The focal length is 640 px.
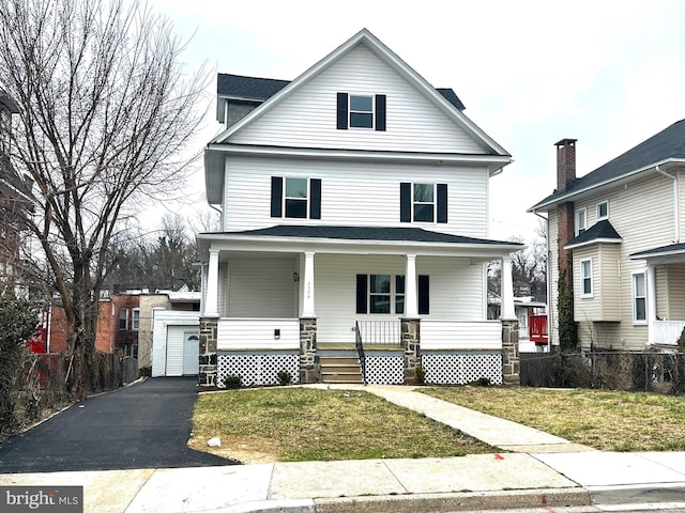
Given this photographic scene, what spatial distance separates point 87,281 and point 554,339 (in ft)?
64.4

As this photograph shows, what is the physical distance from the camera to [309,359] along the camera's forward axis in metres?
16.6

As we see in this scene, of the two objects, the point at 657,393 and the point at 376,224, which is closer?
the point at 657,393

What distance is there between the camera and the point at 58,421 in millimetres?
11133

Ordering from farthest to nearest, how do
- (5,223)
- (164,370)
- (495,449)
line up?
(164,370) → (5,223) → (495,449)

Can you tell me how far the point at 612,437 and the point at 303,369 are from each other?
9.13 metres

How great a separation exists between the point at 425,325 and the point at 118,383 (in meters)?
10.3

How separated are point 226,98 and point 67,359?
1018 cm

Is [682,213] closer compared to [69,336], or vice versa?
[69,336]

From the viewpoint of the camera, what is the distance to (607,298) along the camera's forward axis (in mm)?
23438

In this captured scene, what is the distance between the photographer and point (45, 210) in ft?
47.6

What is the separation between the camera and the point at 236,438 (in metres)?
9.12

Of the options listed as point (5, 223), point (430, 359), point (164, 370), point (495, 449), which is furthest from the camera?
point (164, 370)

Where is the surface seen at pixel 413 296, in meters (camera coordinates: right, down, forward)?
(1.93, 1.09, 17.39)

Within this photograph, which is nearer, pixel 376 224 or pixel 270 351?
pixel 270 351

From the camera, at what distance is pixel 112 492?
6.42 m

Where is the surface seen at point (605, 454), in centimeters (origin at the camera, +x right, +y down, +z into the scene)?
(318, 241, 776)

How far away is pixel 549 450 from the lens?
26.2 ft

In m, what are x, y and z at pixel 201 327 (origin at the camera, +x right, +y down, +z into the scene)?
(-3.57, 1.81, 16.25)

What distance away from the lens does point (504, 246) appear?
58.0ft

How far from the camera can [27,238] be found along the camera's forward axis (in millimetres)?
15422

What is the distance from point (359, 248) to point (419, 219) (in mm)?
3522

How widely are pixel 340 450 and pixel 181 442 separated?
7.88 ft
